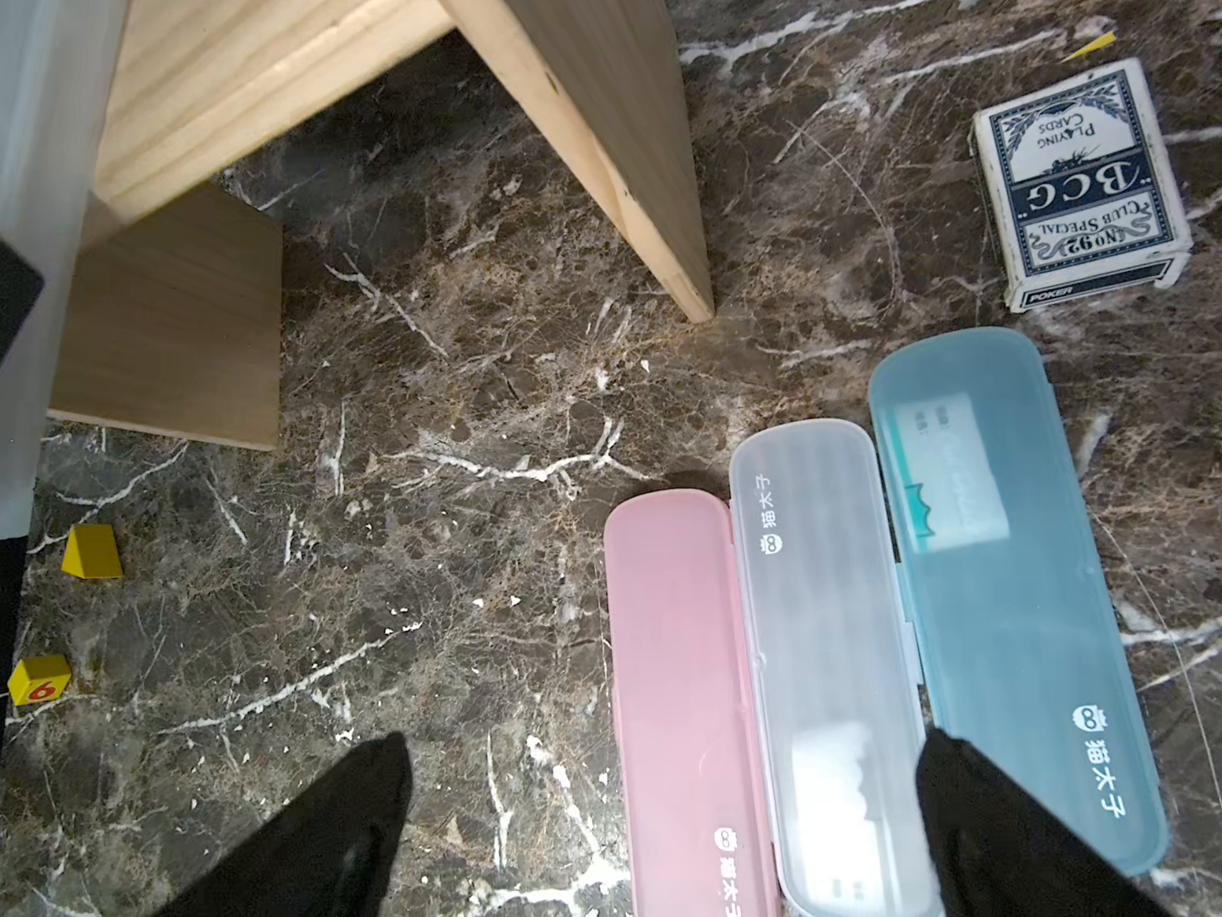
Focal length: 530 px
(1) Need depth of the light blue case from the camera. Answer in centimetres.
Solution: 23.2 cm
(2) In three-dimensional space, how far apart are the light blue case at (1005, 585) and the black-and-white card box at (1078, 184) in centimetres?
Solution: 17.2 cm
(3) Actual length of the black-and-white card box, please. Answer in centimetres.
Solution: 9.5 cm
